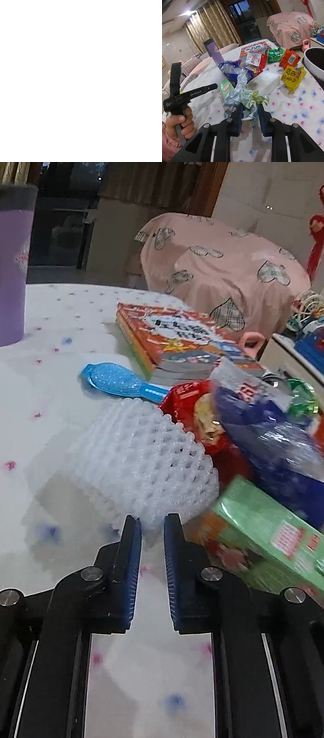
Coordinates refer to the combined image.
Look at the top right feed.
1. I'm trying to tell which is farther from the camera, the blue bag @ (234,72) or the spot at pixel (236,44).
spot at pixel (236,44)
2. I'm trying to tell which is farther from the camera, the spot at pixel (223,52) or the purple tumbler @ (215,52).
spot at pixel (223,52)
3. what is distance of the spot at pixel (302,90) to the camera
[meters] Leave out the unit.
0.14
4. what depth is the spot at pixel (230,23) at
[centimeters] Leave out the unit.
171
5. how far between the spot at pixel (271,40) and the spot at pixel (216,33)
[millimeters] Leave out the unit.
1809
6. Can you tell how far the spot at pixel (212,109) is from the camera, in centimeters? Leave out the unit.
22
